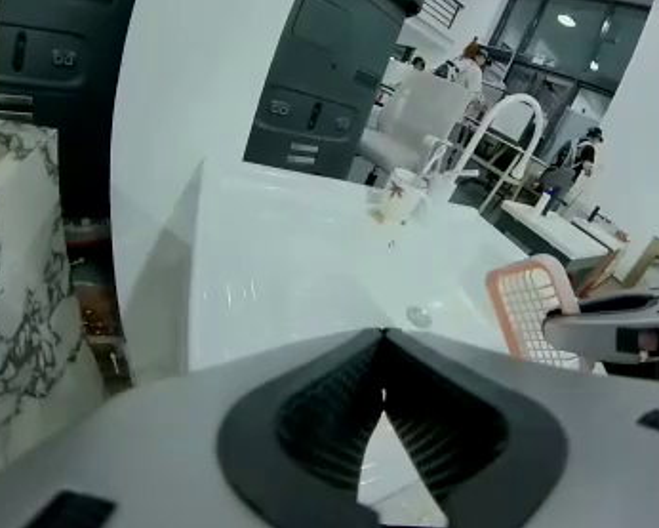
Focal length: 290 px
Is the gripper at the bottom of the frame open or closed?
The gripper looks partly open, with a gap between its fingers.
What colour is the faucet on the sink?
The faucet is white.
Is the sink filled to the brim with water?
No, the sink isn't full of water.
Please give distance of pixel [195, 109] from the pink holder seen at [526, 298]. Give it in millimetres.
That's roughly 488 mm.
